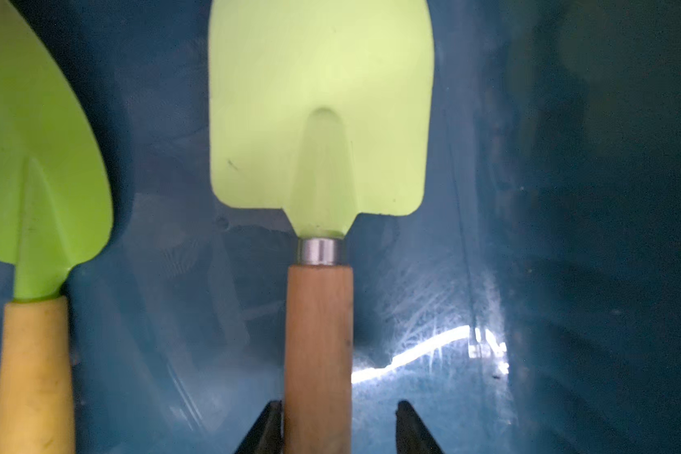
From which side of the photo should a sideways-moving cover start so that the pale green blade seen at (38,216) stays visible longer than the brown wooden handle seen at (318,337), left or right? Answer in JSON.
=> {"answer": "right"}
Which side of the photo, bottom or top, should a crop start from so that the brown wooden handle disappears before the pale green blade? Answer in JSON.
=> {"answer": "bottom"}
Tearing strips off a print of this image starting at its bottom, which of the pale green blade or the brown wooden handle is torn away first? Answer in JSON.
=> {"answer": "the brown wooden handle"}
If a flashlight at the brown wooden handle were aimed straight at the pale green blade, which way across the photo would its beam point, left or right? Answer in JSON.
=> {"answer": "left"}
